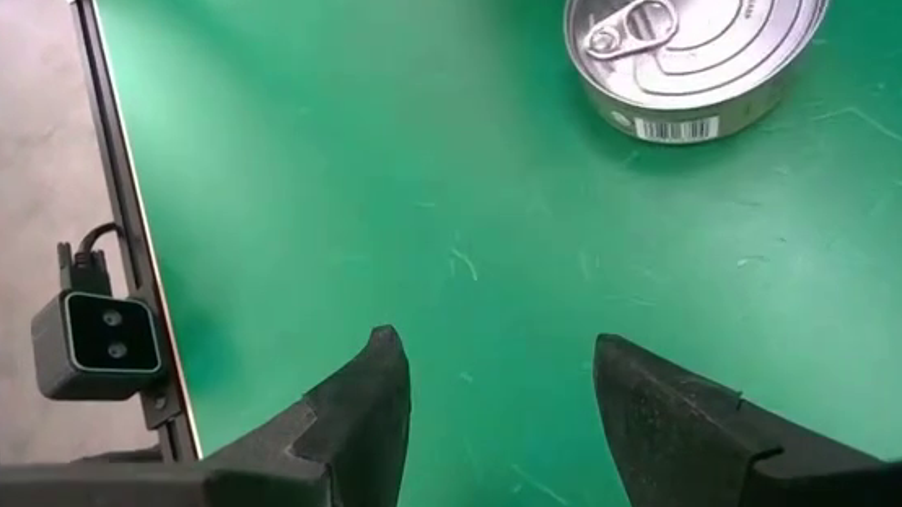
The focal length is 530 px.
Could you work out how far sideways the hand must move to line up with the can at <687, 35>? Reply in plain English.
The lateral move that lines the hand up with the can at <687, 35> is 6.9 cm right.
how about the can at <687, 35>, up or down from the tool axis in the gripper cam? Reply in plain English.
In the wrist camera frame, the gripper points at the can at <687, 35> by going up.
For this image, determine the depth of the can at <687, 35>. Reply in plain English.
The distance between the lens and the can at <687, 35> is 18.1 cm.
